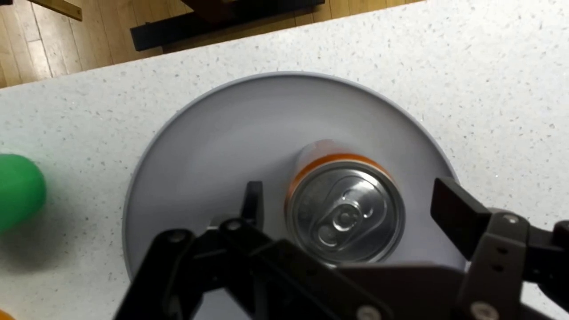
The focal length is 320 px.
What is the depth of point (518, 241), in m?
0.10
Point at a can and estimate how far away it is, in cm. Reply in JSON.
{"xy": [344, 208], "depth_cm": 14.7}
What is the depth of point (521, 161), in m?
0.24
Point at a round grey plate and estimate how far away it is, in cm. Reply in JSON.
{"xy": [230, 142], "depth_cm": 25.2}
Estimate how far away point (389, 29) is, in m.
0.23
